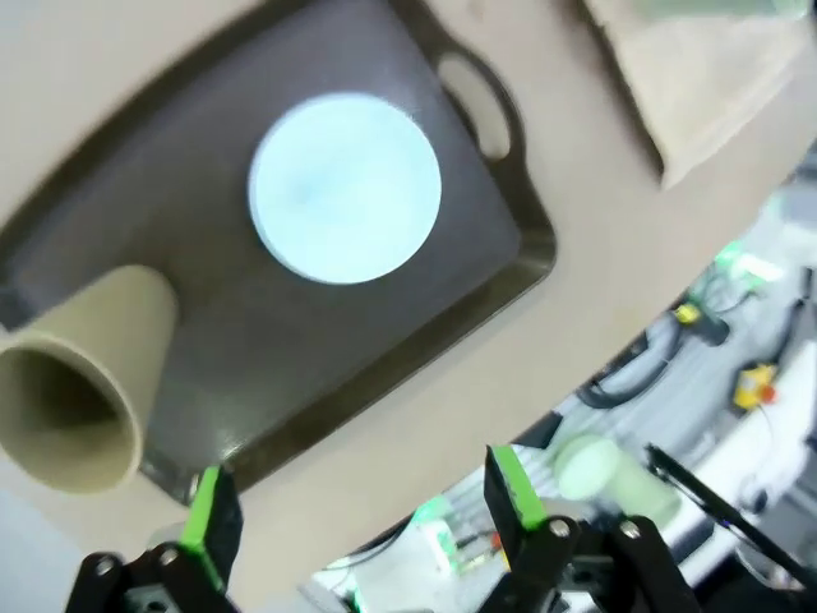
Sorting the image centre and the tan cup by x ascending, which comes first, the object or the centre?
the object
Would turning the camera left swing it toward or away from the tan cup?
toward
